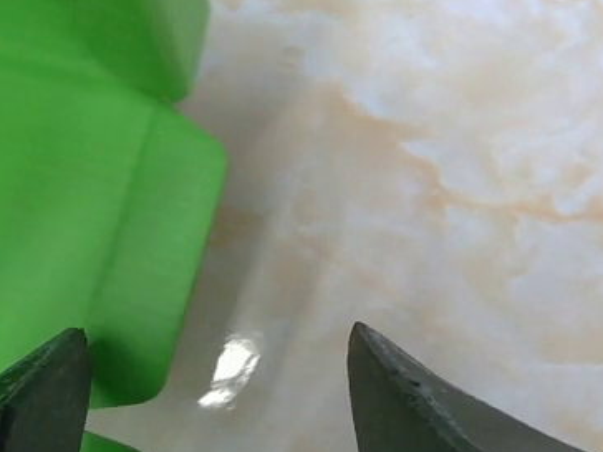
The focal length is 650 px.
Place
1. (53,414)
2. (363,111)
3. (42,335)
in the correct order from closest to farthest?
(53,414) → (42,335) → (363,111)

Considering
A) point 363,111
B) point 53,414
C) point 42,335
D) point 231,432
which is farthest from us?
point 363,111

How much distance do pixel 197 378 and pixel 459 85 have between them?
118 mm

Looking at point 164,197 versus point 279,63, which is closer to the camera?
point 164,197

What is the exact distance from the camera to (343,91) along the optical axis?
204 mm

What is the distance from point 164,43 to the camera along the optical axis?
0.13 metres

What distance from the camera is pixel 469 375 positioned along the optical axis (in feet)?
0.60

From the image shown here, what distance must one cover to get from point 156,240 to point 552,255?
11.3cm

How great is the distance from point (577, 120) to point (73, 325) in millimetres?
155

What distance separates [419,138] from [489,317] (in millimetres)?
56

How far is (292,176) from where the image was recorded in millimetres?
197

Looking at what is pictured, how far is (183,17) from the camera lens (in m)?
0.14

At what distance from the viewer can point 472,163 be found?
7.79 inches

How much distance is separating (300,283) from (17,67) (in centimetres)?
9.5

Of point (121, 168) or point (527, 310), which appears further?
point (527, 310)

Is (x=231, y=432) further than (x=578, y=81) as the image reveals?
No

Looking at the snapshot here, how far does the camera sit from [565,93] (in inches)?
8.00

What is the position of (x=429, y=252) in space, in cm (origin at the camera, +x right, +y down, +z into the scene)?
(3.6, 0.8, 19.1)

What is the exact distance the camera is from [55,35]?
15.6cm

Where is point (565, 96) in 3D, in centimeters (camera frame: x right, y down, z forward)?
(7.8, -3.8, 20.3)

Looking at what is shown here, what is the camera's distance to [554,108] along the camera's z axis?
20.2cm

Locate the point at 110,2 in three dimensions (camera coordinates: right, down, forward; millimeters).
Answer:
(-37, -43, 123)
